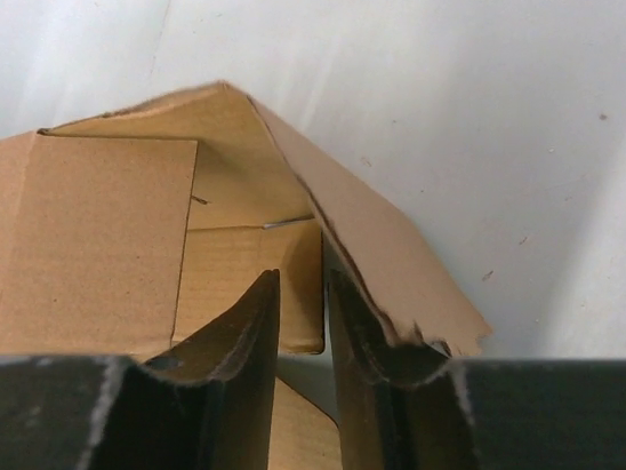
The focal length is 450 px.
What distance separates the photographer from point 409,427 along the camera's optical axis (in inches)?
1.78

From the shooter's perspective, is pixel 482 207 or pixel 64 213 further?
pixel 482 207

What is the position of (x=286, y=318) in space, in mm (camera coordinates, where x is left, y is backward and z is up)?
(9, -155, -29)

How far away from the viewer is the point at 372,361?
74 millimetres

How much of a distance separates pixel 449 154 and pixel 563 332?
6.3cm

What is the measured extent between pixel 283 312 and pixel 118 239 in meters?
0.07

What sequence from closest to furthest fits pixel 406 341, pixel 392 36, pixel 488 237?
pixel 406 341, pixel 488 237, pixel 392 36

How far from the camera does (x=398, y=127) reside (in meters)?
0.15

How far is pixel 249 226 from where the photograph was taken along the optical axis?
0.547ft

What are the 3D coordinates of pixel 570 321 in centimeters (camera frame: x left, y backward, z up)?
(-7.1, -12.2, -2.4)

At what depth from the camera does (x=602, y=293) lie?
0.12 meters

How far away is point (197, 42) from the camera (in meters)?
0.21

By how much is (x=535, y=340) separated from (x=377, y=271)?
60 mm

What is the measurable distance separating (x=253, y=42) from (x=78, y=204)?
12.2cm

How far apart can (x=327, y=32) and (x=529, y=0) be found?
74mm

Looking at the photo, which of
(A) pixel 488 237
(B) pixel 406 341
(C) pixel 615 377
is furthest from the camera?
(A) pixel 488 237

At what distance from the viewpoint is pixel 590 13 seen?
5.18 inches

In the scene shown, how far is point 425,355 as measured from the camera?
0.256 feet

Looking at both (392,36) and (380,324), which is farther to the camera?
(392,36)

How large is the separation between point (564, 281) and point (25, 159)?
0.485ft

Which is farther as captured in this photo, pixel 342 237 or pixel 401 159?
pixel 401 159

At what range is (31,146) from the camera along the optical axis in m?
0.11

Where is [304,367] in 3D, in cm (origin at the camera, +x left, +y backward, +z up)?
(0.3, -16.1, -4.8)
